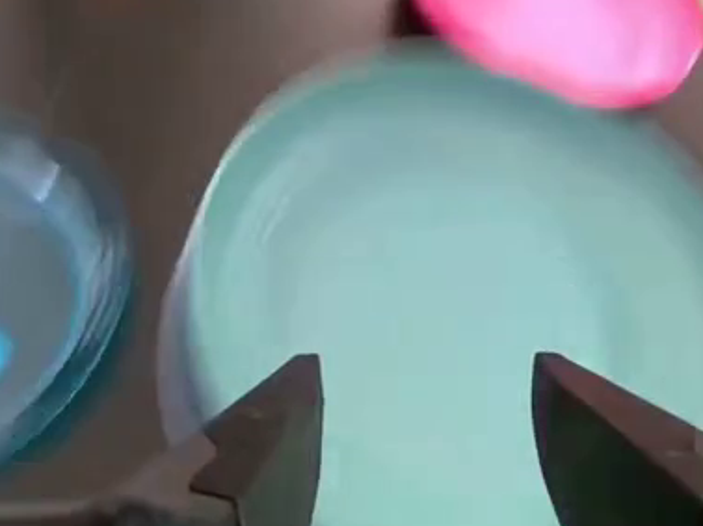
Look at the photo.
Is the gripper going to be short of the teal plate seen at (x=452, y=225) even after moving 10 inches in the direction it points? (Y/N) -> N
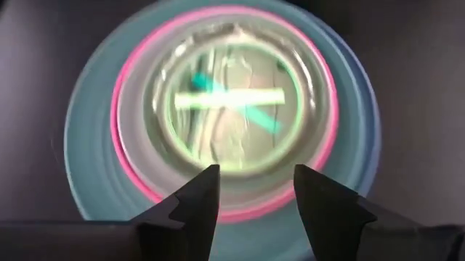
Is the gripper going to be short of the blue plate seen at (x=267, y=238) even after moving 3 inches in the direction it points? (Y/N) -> N
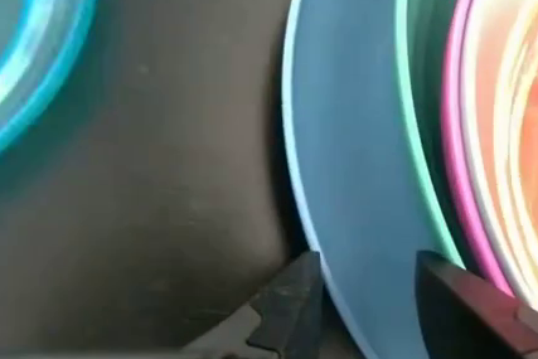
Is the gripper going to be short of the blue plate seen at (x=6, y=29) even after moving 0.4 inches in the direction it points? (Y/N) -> Y
